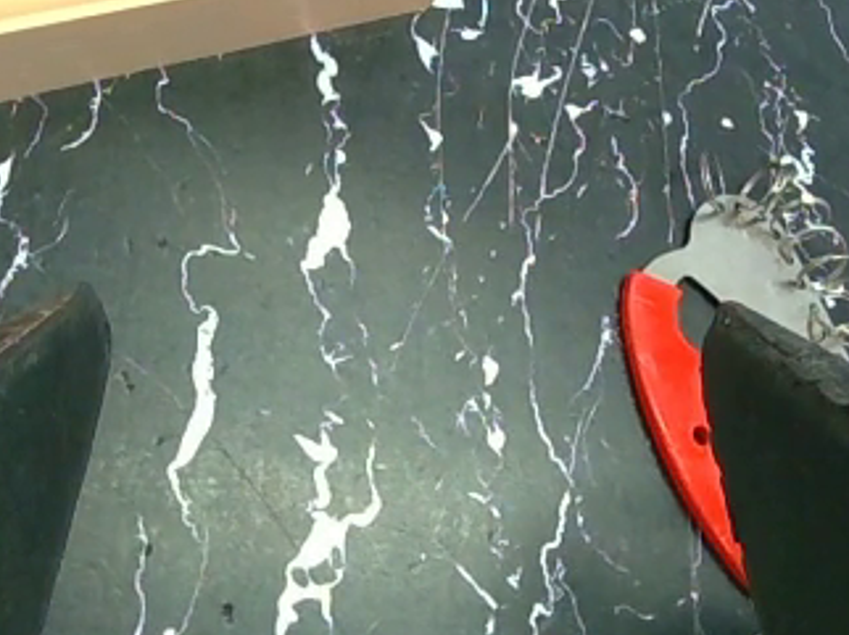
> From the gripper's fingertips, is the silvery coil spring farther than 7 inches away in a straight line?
Yes
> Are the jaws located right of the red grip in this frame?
No
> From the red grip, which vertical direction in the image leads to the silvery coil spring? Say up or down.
Up
